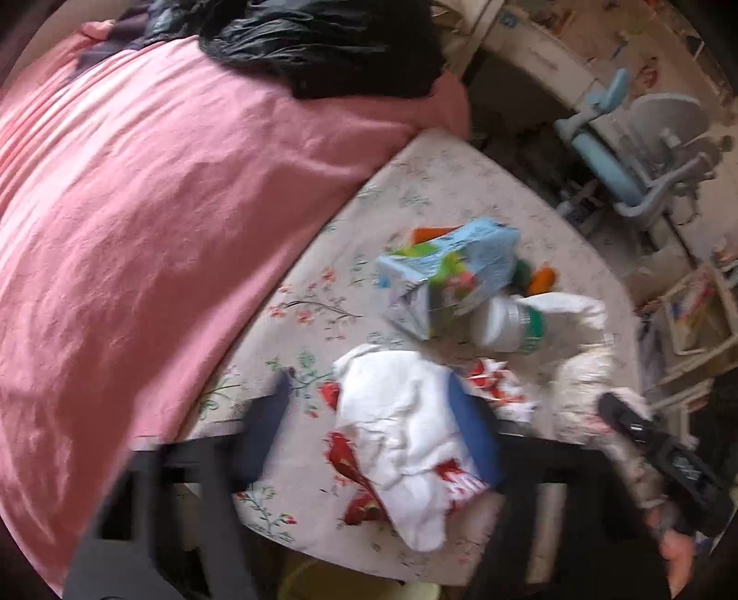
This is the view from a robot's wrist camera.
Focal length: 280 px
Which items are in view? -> A pink cover, a black plastic bag, a crumpled carton, a white container, crumpled white material, red-and-white wrappers, a chair and a gripper.
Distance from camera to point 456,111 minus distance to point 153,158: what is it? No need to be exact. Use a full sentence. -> The depth offset of point 456,111 relative to point 153,158 is 342 millimeters.
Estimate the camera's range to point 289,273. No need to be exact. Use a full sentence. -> From where the picture was taken, point 289,273 is about 189 millimeters away.
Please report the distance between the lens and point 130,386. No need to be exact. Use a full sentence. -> The z-distance from the camera to point 130,386 is 108 millimeters.
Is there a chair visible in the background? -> Yes, a chair is visible in the background.
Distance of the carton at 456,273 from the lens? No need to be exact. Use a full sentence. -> The camera's distance to the carton at 456,273 comes out to 166 millimeters.
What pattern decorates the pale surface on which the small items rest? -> It is decorated with a floral pattern of small flowers and leafy stems.
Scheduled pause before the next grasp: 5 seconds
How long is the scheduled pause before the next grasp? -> 5 seconds
